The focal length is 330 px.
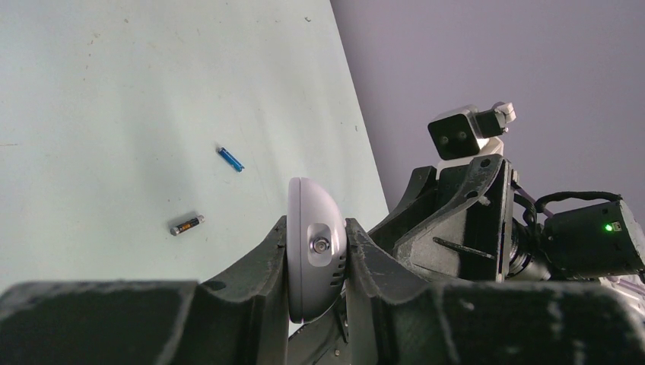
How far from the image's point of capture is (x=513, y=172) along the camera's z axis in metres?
0.248

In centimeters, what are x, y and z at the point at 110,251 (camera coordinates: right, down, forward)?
(-20.9, 6.7, 31.6)

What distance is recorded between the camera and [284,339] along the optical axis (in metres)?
0.095

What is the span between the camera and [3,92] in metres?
0.277

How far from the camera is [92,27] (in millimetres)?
348

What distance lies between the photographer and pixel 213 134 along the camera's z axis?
17.74 inches

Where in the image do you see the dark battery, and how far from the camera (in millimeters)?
(186,225), 380 millimeters

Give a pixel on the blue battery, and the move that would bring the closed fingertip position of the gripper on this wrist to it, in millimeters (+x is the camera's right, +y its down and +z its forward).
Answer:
(230, 160), offset (-131, -51, 308)

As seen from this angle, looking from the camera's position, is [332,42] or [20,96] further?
[332,42]

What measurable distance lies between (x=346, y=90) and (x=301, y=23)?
192mm

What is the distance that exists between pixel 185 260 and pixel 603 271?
0.397 meters

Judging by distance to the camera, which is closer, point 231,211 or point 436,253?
point 436,253

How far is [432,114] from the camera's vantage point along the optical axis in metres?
0.826

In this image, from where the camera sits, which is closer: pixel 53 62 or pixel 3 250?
pixel 3 250

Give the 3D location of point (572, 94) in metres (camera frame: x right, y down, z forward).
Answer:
(0.517, -0.185, 0.676)

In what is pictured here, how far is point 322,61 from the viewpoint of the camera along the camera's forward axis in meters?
0.758

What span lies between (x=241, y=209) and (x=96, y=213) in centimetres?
18.2

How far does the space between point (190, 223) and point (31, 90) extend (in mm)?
193

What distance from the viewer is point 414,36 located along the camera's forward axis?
823 millimetres
